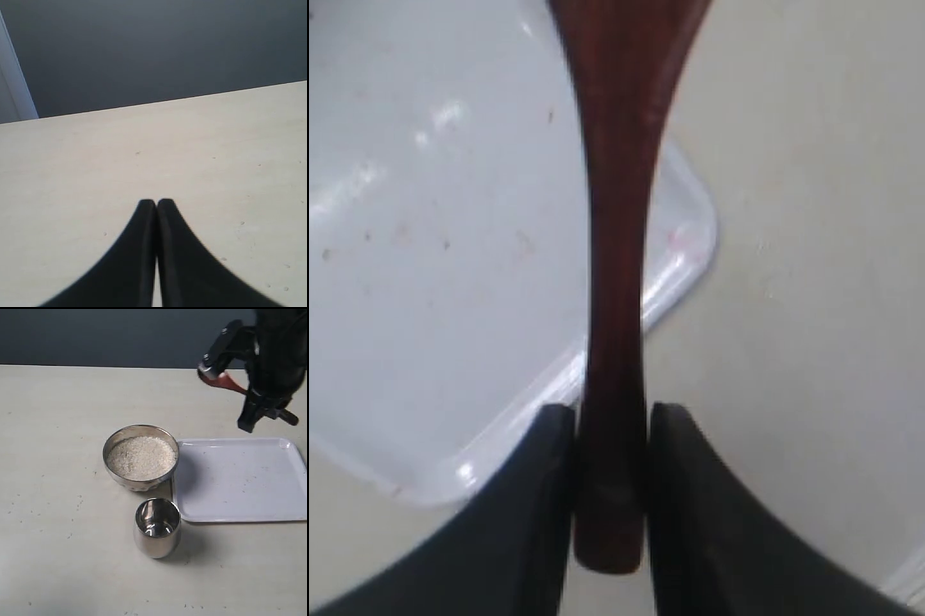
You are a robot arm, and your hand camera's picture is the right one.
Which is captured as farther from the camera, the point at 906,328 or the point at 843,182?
the point at 906,328

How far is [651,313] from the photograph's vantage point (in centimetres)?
30.1

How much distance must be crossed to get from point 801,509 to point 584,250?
263 millimetres

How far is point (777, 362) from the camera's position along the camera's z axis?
14.39 inches

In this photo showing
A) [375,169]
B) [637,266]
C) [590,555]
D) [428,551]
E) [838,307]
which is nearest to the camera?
[428,551]

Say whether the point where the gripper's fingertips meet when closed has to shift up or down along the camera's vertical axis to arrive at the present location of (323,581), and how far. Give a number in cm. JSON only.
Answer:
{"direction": "down", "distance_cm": 9.7}

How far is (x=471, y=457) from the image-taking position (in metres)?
0.299

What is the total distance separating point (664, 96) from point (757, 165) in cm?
23.4

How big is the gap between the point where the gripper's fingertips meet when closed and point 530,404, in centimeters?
18.6

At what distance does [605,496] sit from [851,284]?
0.291 metres

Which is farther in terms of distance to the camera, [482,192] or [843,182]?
[843,182]

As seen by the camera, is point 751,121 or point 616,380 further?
point 751,121

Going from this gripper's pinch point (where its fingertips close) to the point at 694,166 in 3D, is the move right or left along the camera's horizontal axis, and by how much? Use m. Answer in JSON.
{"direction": "right", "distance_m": 0.036}

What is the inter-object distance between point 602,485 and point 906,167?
0.993 feet

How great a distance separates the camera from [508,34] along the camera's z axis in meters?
0.231

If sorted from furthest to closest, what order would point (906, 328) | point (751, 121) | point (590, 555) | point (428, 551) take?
point (906, 328)
point (751, 121)
point (590, 555)
point (428, 551)

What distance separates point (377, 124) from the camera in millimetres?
226

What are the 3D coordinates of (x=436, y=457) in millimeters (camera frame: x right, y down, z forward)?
(-82, 68, 292)

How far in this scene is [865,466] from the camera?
446 mm

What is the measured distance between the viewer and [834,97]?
30.5 centimetres

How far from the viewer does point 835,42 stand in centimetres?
29.3

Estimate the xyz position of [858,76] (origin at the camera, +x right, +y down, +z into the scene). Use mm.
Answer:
(118, -113, 306)

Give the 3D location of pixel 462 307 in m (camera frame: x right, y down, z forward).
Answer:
(-0.065, 0.000, 0.267)

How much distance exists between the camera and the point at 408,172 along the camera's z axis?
9.29 inches

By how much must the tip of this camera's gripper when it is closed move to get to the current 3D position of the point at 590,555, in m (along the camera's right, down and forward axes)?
(-0.004, 0.017, -0.005)

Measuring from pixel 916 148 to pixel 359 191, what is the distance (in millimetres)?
282

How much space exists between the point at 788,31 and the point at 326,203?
208 mm
